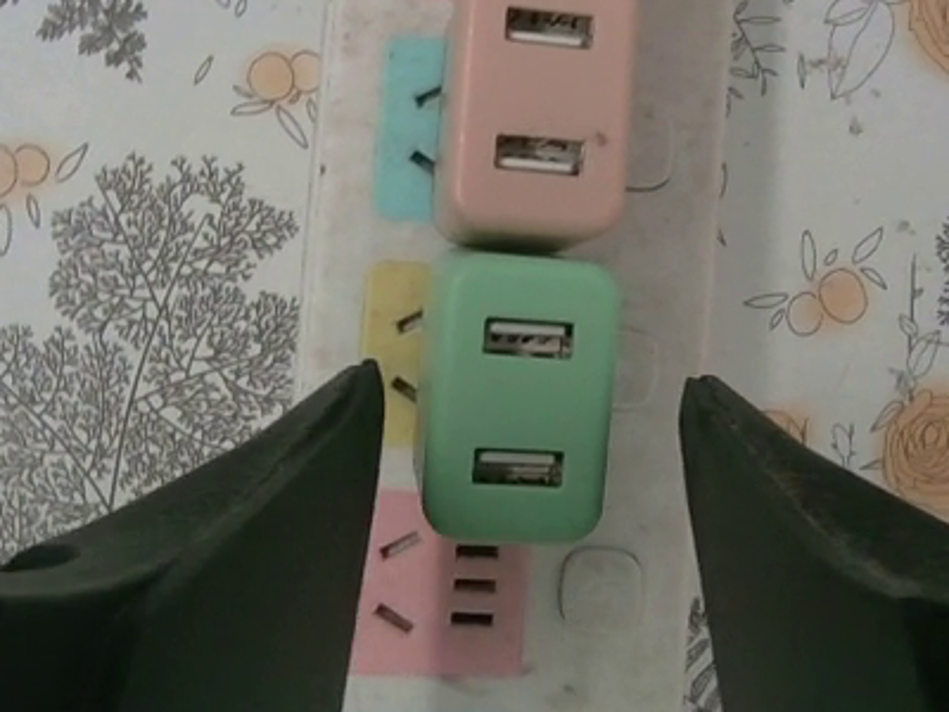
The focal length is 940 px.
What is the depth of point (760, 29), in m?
0.213
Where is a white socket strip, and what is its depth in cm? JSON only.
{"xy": [596, 698], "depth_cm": 17.6}
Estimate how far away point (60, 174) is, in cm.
19.3
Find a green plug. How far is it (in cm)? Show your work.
Location: (523, 331)
Opposite edges: (505, 543), (526, 256)
Span in pixels = sqrt((526 - 505)^2 + (543 - 256)^2) = 288 px
Physical span ≈ 4.0 cm
Distance from the camera = focal length * physical span / span in pixels = 940 * 4.0 / 288 = 13.1 cm
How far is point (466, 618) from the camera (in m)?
0.173
